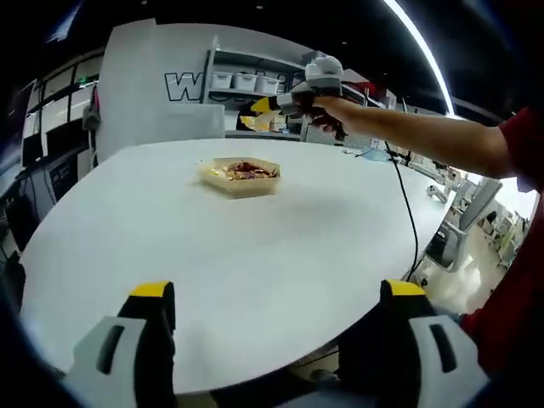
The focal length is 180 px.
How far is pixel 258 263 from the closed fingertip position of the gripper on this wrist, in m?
0.082

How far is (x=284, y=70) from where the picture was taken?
7.606 ft

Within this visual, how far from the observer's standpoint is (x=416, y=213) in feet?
1.317

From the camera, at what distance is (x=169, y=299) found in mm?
80

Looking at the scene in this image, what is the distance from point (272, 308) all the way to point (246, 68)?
3.007 meters

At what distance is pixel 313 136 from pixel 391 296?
106.86 inches

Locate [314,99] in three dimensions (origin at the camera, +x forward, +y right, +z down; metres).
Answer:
(0.280, 0.071, -0.189)

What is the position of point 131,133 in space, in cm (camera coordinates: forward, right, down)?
(166.4, -191.4, -95.0)

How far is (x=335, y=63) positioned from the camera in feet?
0.783

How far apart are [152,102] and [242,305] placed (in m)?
2.728

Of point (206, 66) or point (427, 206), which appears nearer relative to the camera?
point (427, 206)

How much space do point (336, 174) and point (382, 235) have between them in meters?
0.371

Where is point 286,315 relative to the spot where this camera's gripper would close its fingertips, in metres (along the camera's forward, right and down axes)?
(0.019, 0.013, 0.053)

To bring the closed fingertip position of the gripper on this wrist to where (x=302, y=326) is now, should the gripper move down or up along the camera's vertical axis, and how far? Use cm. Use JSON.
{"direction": "down", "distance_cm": 6.0}

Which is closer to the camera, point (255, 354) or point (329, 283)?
point (255, 354)

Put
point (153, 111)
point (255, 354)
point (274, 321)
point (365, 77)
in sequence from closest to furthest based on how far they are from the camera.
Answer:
point (255, 354), point (274, 321), point (153, 111), point (365, 77)

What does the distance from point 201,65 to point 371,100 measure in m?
3.434

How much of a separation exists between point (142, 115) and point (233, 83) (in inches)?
51.77

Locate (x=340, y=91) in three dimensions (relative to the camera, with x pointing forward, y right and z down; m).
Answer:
(0.277, 0.124, -0.216)

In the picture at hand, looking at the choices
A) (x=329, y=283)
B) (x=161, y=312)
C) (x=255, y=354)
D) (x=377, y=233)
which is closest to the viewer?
(x=161, y=312)

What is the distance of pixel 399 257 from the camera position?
9.05 inches

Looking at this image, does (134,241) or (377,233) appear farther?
(377,233)

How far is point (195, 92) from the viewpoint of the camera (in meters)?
2.024

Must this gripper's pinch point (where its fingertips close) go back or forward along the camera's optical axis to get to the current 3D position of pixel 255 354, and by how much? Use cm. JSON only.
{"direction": "back", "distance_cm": 1.9}

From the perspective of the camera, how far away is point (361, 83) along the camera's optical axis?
319.5 cm

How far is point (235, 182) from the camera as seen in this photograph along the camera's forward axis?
0.333 metres

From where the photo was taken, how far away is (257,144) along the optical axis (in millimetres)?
1017
